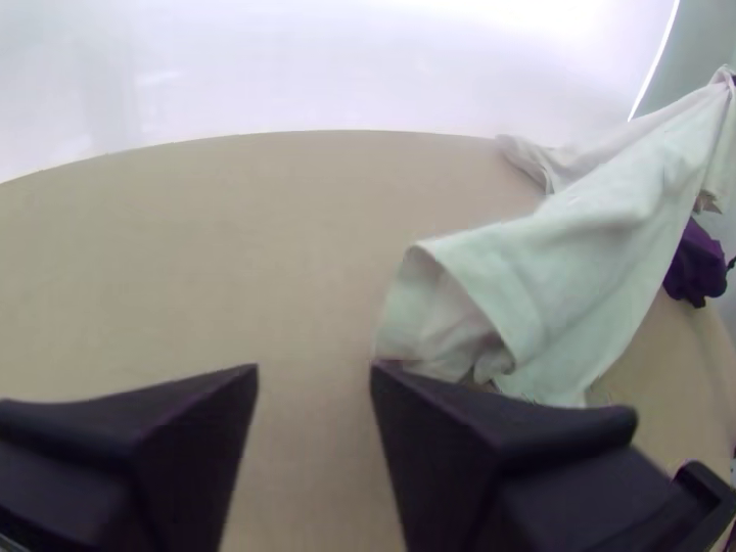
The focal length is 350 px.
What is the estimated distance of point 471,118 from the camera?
607 millimetres

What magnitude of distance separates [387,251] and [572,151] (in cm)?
57.4

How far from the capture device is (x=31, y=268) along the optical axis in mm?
190

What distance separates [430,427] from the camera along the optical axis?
0.068 m

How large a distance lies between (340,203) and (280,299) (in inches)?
4.68

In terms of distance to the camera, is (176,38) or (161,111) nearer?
(176,38)

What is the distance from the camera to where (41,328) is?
16.7 centimetres

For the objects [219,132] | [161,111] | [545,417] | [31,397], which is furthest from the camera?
[219,132]

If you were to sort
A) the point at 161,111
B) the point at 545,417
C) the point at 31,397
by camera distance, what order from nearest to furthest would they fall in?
the point at 545,417 < the point at 31,397 < the point at 161,111

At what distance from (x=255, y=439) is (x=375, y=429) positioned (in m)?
0.071

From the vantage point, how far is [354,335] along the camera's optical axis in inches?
9.23

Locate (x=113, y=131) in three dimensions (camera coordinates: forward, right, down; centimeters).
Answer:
(36.6, -34.4, -20.8)

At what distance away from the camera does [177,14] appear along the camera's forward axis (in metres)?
0.294

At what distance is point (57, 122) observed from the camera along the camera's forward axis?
0.306m

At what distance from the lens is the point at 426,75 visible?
503 mm

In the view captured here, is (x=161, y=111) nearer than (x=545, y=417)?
No

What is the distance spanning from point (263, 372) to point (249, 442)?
0.146ft

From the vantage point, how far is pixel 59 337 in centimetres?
17.0

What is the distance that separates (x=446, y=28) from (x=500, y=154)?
21.9 centimetres

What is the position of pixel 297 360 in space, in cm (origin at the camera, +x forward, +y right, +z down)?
(21.3, -4.3, 5.3)

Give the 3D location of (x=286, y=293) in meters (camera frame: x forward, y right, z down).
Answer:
(0.242, -0.057, 0.013)

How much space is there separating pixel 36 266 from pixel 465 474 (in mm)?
322

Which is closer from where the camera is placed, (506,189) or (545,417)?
(545,417)
